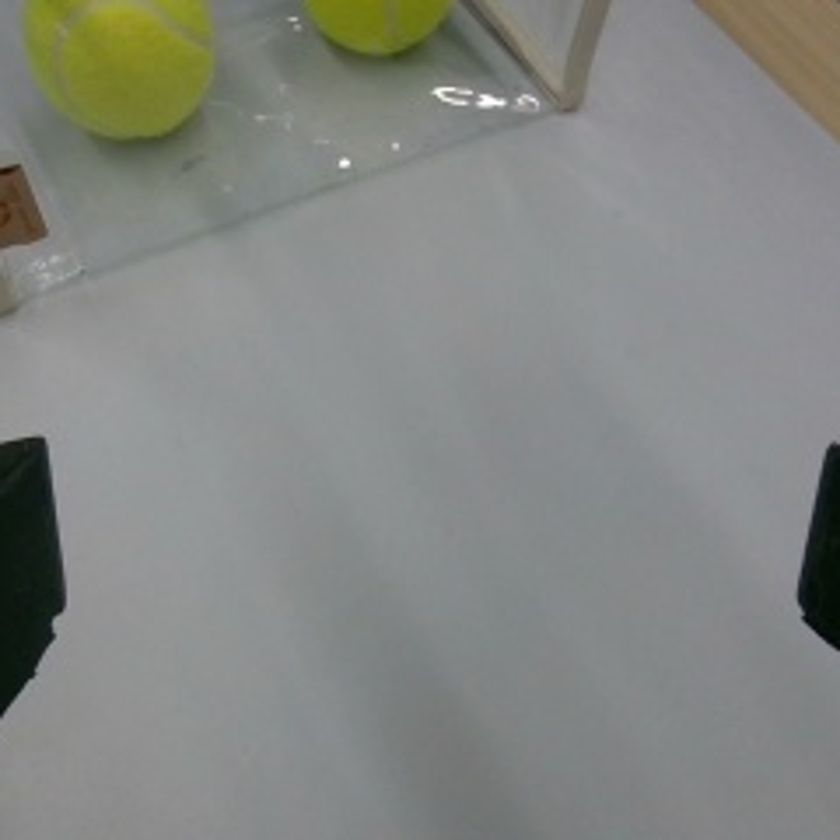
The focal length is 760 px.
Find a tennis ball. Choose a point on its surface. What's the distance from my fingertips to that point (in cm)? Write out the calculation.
Where the fingertips would meet: at (422, 463), depth ~ 11.2 cm
Tennis ball: at (120, 50), depth ~ 25.9 cm
Forward = object depth - fingertip depth = 25.9 - 11.2 = 14.7 cm
Right of the fingertips ~ -9.2 cm
Down from the fingertips ~ -13.3 cm
Straight-line distance = sqrt(forward**2 + right**2 + down**2) = sqrt(14.7**2 + (-9.2)**2 + (-13.3)**2) = 21.9 cm
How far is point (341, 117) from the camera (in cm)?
31.5
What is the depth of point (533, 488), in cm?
24.7
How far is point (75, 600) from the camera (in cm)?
22.6
